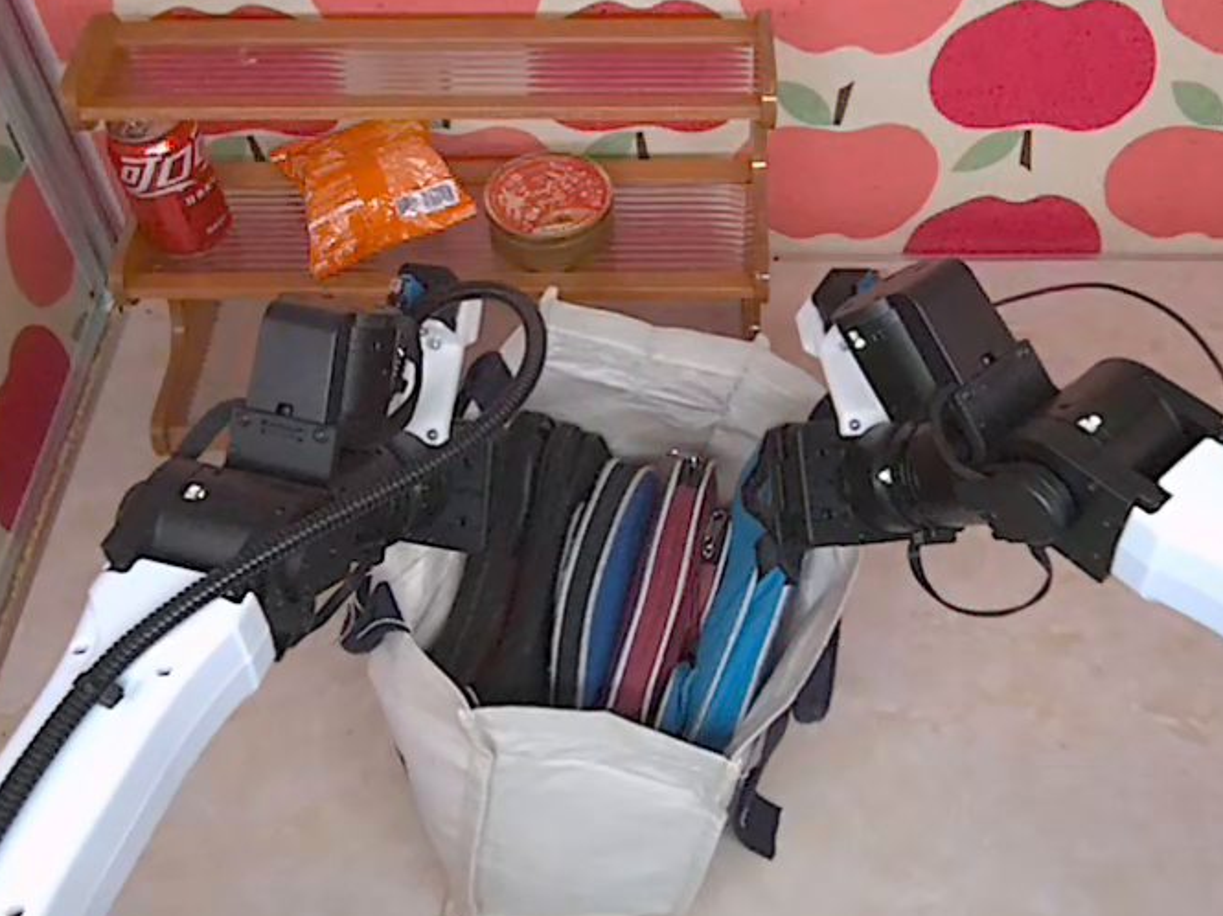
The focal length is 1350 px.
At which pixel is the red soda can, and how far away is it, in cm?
(168, 183), 96.3 cm
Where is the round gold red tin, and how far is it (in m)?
(541, 210), 1.005 m
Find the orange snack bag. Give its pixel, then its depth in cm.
(370, 188), 101.2 cm
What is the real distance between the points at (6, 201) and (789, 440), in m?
0.753
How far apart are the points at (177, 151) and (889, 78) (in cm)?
56.8
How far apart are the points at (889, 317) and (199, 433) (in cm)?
31.3
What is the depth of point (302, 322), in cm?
58.7
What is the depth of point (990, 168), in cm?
120.1
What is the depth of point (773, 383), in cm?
85.5
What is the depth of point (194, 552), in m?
0.527
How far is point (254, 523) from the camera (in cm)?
53.8
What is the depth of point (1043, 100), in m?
1.147
